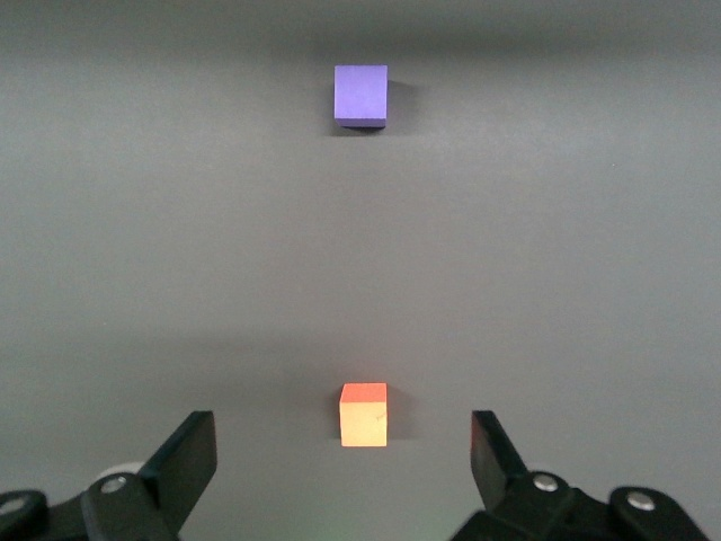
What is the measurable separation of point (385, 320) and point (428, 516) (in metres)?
0.316

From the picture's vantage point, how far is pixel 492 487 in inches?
4.92

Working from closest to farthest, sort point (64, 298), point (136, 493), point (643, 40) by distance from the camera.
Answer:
point (136, 493), point (643, 40), point (64, 298)

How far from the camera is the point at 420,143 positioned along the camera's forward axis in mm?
572

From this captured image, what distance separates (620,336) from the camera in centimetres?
59.9

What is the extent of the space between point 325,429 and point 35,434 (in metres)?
0.452

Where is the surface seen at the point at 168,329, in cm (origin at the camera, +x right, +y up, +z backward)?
(-28.3, -8.3, -63.0)

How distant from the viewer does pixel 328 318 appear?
616mm

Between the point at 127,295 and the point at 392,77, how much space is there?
47.8 cm

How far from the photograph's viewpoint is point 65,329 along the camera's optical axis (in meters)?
0.638

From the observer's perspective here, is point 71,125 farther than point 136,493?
Yes

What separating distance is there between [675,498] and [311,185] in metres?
0.694

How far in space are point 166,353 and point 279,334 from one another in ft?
0.569

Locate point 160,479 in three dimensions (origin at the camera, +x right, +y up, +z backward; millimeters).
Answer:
(-54, -55, -115)

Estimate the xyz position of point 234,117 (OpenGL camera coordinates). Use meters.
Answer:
(-0.171, 0.206, -0.578)

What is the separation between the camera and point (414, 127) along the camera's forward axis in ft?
1.868

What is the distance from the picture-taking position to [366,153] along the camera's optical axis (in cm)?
57.8

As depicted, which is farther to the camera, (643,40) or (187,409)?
(187,409)

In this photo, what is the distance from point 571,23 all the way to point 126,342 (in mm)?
742

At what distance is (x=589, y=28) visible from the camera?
0.539 metres

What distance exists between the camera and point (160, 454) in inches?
4.74

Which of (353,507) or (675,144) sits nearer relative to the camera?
(675,144)

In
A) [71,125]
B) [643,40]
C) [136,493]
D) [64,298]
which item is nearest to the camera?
[136,493]
